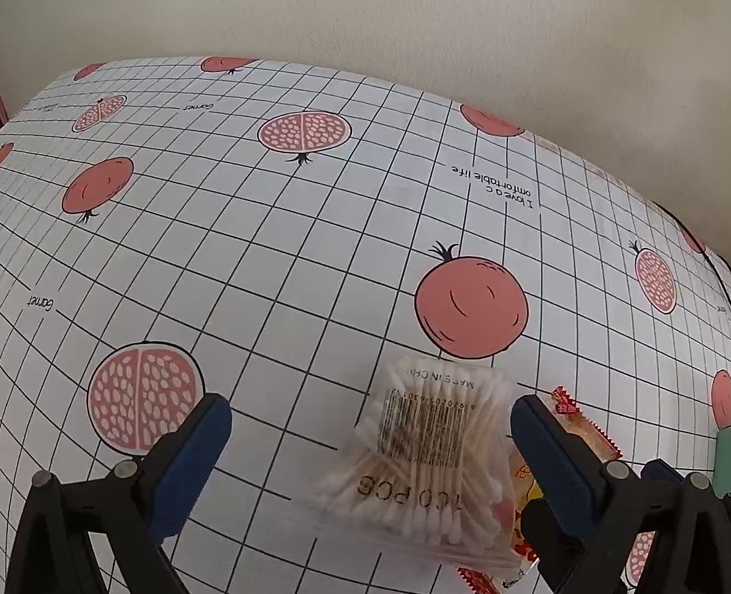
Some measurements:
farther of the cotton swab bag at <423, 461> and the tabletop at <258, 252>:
tabletop
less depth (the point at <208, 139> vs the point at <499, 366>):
point at <499, 366>
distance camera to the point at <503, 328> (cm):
17.7
